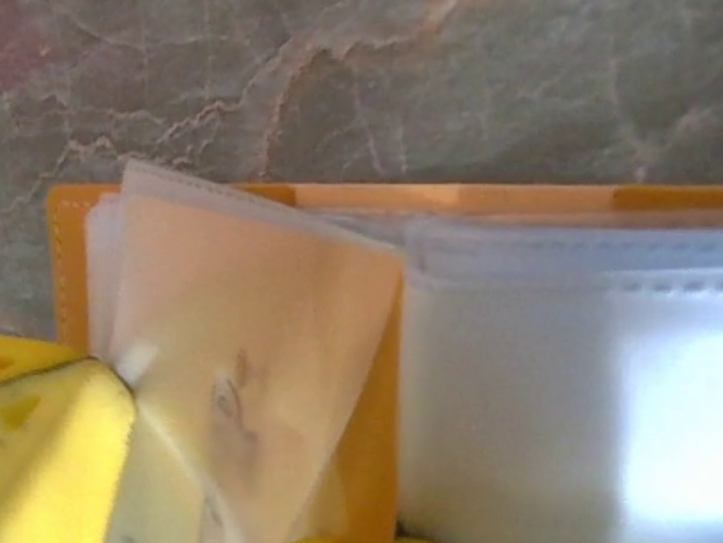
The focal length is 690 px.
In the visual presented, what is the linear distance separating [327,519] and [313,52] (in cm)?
6.1

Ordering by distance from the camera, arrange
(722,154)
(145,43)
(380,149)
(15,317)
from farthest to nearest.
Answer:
1. (15,317)
2. (145,43)
3. (380,149)
4. (722,154)

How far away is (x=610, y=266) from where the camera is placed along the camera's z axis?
0.066 m

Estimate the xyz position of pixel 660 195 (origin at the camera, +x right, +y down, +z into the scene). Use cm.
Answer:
(3.0, -0.8, 6.9)

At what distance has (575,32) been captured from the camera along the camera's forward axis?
2.83 inches

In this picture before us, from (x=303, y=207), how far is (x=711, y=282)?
0.170 feet

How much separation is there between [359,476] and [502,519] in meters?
0.019

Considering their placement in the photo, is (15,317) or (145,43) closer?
(145,43)

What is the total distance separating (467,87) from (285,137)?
2.8cm

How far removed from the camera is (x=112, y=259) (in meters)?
0.115

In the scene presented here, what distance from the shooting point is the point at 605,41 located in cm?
7.0

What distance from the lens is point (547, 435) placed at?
2.79 inches

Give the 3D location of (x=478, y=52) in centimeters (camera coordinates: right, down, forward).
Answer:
(1.3, -2.4, 7.8)

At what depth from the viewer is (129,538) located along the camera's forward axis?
113 millimetres

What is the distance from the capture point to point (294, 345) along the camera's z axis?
0.089m

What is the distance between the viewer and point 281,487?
93 mm

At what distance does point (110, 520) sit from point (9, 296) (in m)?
0.063

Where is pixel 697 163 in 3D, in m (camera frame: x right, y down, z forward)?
(0.032, -0.010, 0.067)

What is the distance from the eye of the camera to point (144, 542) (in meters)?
0.111

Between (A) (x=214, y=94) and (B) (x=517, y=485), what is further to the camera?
(A) (x=214, y=94)

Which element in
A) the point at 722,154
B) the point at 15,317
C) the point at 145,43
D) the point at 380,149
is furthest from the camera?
the point at 15,317
